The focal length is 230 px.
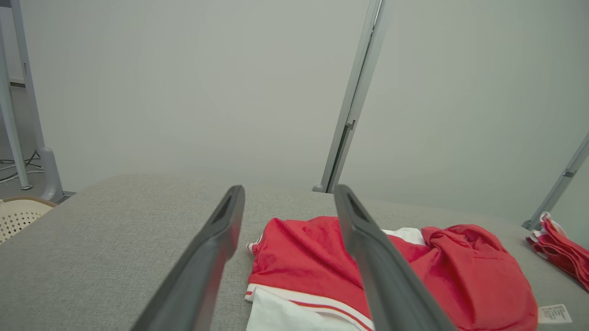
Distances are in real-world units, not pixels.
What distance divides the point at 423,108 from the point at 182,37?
0.786m

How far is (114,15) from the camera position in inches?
22.93

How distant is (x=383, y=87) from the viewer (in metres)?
0.725

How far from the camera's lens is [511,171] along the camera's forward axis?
88.2cm

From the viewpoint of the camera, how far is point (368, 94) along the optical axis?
73.1 centimetres

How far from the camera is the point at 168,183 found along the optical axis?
0.439 m

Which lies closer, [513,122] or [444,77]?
[444,77]

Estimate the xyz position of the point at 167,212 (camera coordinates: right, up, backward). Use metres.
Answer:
(-0.198, -0.056, -0.347)

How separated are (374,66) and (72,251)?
80.3cm

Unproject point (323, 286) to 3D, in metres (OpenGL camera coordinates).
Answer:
(0.031, -0.121, -0.245)

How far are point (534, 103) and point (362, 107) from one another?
0.642m

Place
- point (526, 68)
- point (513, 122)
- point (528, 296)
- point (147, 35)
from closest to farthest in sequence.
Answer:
point (528, 296) < point (147, 35) < point (526, 68) < point (513, 122)

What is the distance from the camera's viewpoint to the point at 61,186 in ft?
2.562

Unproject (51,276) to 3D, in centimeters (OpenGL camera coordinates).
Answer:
(-25.6, -10.5, -22.0)

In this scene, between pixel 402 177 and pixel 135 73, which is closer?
pixel 135 73

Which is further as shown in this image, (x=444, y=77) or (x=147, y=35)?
(x=444, y=77)

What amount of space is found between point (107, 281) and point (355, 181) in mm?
775

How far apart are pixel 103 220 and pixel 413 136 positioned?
34.38 inches

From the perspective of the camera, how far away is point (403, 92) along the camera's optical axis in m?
0.734

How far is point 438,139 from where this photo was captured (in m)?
0.810

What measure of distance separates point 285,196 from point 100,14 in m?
0.715

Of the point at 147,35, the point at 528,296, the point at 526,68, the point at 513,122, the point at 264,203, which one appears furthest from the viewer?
the point at 513,122

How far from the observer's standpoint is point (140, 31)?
1.987ft
